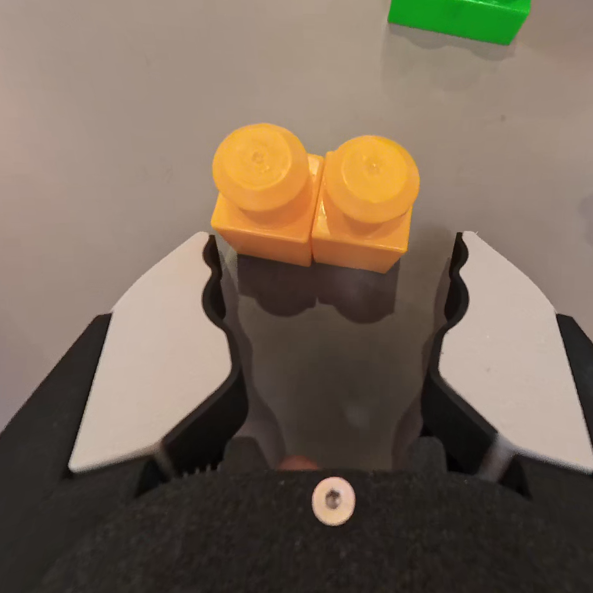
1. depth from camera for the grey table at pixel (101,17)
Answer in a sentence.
From the viewpoint of this photo, the grey table at pixel (101,17) is 16.9 cm away.
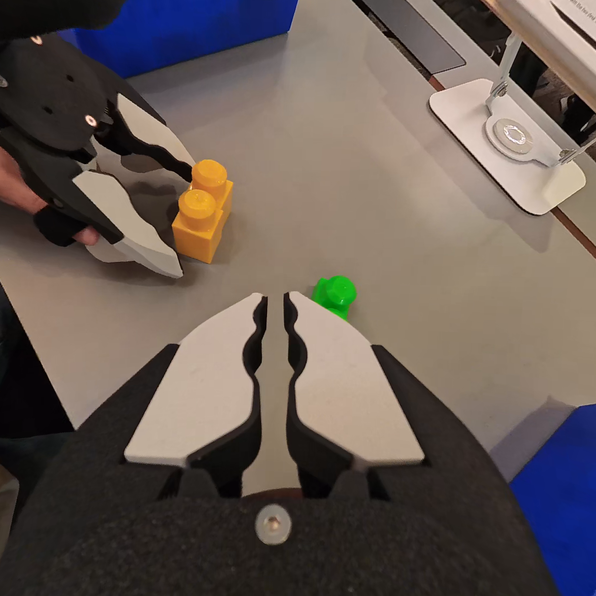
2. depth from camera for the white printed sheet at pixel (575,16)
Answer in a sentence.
From the viewpoint of this photo, the white printed sheet at pixel (575,16) is 31.8 cm away.
